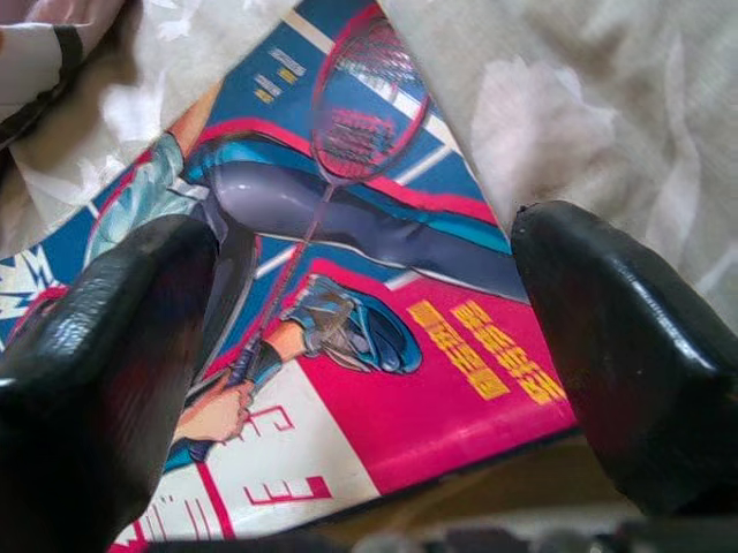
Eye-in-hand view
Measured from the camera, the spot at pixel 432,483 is 103 millimeters away.
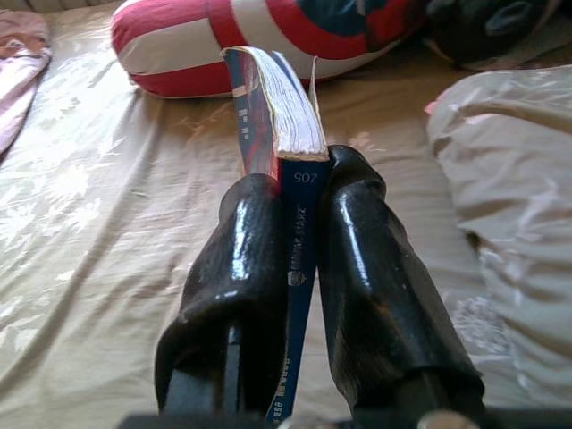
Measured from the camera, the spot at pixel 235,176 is 605 millimeters away.
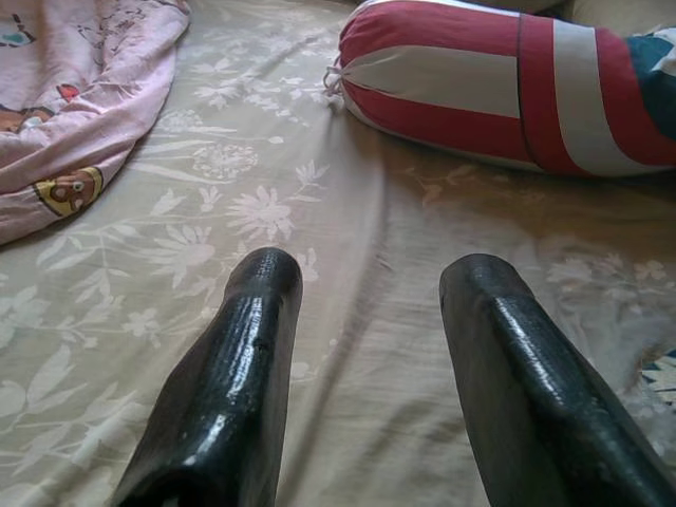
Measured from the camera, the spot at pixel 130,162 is 557 millimeters away.
